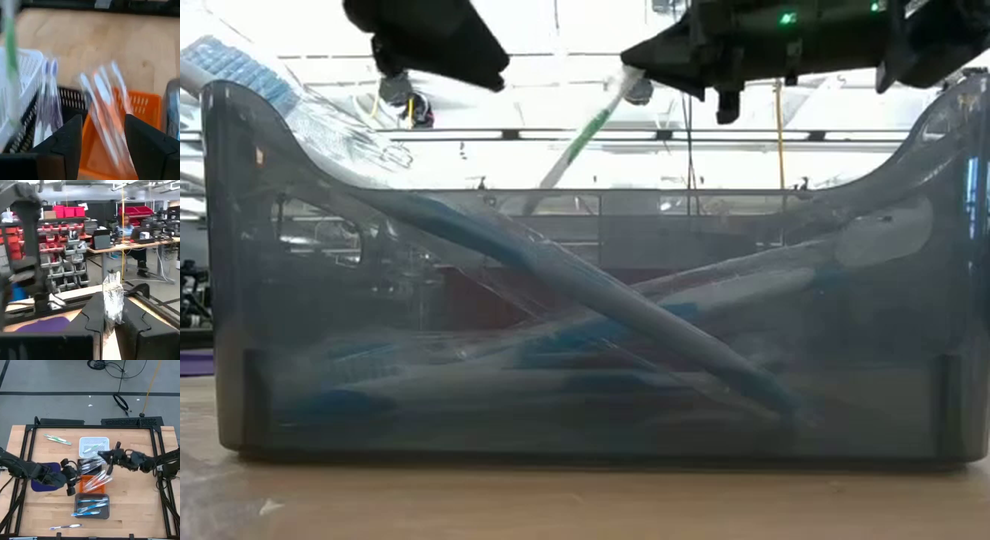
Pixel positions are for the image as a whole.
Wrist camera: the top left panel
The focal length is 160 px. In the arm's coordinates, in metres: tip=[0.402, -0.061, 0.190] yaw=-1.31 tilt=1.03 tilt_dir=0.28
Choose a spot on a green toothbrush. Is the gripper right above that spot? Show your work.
Green toothbrush: at (10, 55)
Going straight down, the gripper lands at: (98, 178)
Error right in the image ≈ -0.089 m
Error up in the image ≈ 0.078 m
Image right, in the arm's axes = (cos(yaw), sin(yaw)) = (cos(-1.31), sin(-1.31)) = (0.258, -0.966)
Image up, in the arm's axes = (-sin(yaw), cos(yaw)) = (0.966, 0.258)
Move = error right · image right + error up · image up = -0.089 · (0.258, -0.966) + 0.078 · (0.966, 0.258) = (0.052, 0.106) m
Goal = tip + move = (0.402, -0.061) + (0.052, 0.106) = (0.454, 0.045) m
Length of the move = √(0.052² + 0.106²) = 0.118 m
Lined up (within 0.02 m)? 0.118 ≥ 0.02, so no
